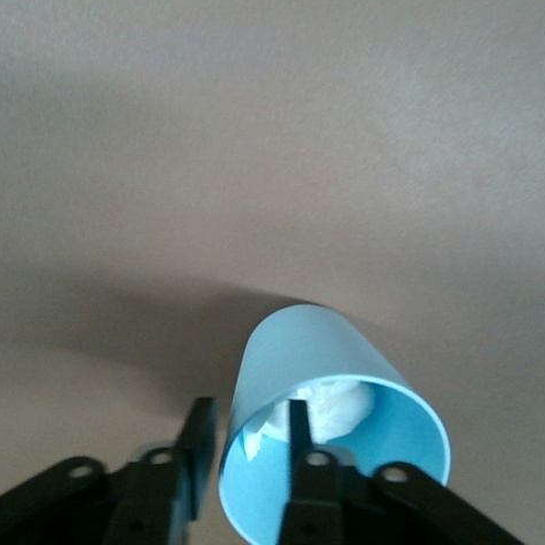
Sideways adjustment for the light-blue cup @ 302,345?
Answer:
right: 19 millimetres
